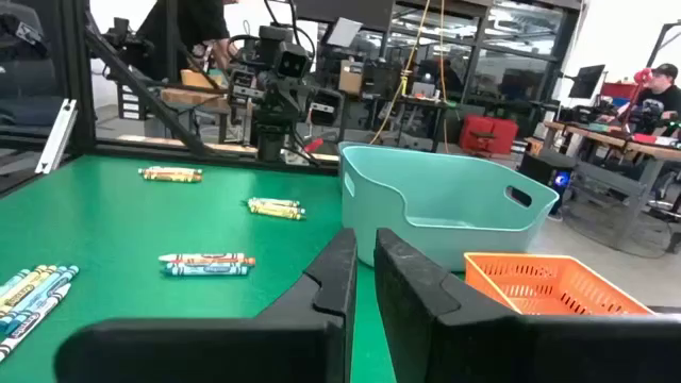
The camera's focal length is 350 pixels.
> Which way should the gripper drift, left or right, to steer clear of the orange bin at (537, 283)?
left
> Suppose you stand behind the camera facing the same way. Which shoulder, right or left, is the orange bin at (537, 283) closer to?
right
